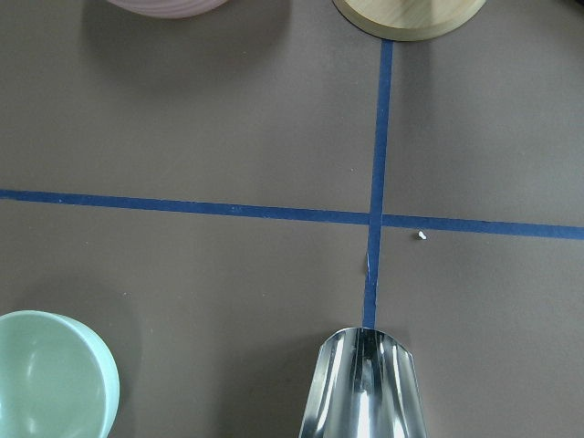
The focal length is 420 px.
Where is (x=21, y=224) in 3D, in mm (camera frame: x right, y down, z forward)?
(-254, 7, 394)

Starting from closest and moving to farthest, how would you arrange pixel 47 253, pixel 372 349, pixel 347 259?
pixel 372 349, pixel 347 259, pixel 47 253

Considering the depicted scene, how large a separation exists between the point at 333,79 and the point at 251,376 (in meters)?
0.26

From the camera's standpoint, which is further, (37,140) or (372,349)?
(37,140)

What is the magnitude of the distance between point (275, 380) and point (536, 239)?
24.0 centimetres

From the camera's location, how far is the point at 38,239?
39.0 centimetres

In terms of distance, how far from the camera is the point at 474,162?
0.35m

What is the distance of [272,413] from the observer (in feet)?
1.14

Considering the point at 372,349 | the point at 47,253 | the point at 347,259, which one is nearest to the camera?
the point at 372,349

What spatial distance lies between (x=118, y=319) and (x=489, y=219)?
0.33m

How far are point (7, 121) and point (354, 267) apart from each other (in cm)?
35.8

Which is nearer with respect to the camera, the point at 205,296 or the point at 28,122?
the point at 205,296

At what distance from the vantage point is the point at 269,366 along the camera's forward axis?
35.2 cm

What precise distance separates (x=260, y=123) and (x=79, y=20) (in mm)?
211

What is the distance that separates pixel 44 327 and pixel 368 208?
290mm

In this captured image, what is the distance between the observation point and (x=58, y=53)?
0.41 meters

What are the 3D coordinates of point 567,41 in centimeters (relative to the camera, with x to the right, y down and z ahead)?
(22.8, -14.7, 35.0)

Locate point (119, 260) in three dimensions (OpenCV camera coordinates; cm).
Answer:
(-15.6, 3.8, 37.9)

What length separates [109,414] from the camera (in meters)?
0.34

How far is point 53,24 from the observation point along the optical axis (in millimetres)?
412

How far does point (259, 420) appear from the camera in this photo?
348mm

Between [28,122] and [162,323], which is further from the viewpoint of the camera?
[28,122]

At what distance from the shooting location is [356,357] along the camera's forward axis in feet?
1.08
